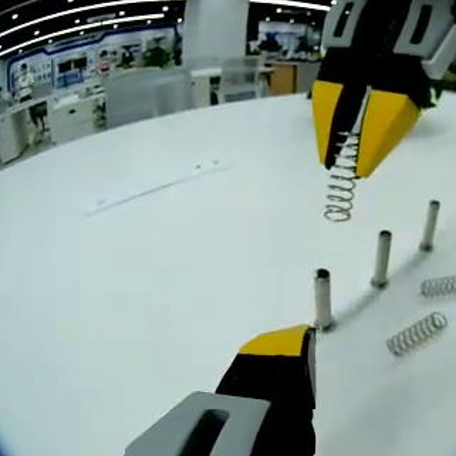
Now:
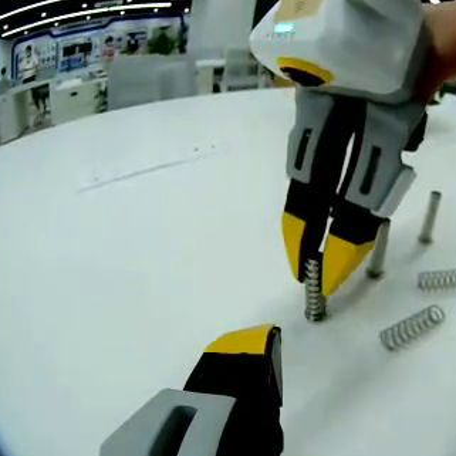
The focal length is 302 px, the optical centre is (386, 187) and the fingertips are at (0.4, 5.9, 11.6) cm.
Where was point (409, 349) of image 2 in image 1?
[414, 354]
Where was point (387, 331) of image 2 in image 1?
[392, 339]
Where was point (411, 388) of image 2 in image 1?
[417, 392]
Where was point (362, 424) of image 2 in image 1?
[373, 427]
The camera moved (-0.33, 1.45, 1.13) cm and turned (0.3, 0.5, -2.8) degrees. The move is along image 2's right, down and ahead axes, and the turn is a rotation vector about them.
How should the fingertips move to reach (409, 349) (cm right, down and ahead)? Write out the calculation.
Match in image 1: (414, 354)
Lens distortion: too large to triangulate
Depth ~ 19.6 cm
Right of the camera ~ 1.7 cm
Down from the camera ~ 11.7 cm
From the fingertips = (right, down, depth) - fingertips = (1.7, 11.7, 19.6) - (0.4, 5.9, 11.6) = (1.3, 5.8, 8.0) cm
Between the fingers? no
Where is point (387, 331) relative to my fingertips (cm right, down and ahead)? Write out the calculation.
Match in image 1: (392, 339)
Lens distortion: too large to triangulate
Depth ~ 20.1 cm
Right of the camera ~ 0.1 cm
Down from the camera ~ 10.4 cm
From the fingertips = (right, down, depth) - fingertips = (0.1, 10.4, 20.1) - (0.4, 5.9, 11.6) = (-0.3, 4.5, 8.5) cm
Between the fingers? no
